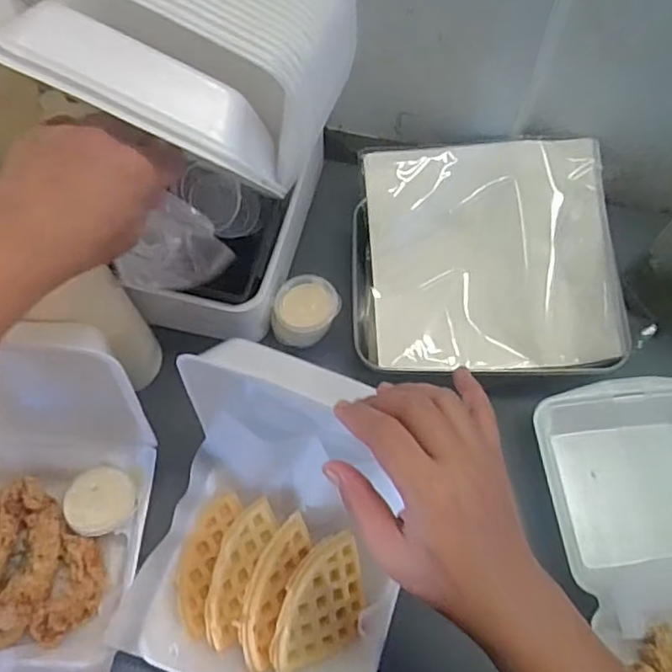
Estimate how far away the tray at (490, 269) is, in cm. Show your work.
Endpoints: (351, 255), (615, 255)
Real size ≈ 25.8 cm
Size in pixels = 615 - 351 = 264 px
Focal length ≈ 590 px
Depth = focal length * real size / size in pixels = 590 * 25.8 / 264 = 57.7 cm
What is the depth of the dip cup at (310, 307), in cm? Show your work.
Endpoints: (306, 274), (306, 348)
Real size ≈ 7.1 cm
Size in pixels = 348 - 274 = 74 px
Depth = focal length * real size / size in pixels = 590 * 7.1 / 74 = 56.6 cm
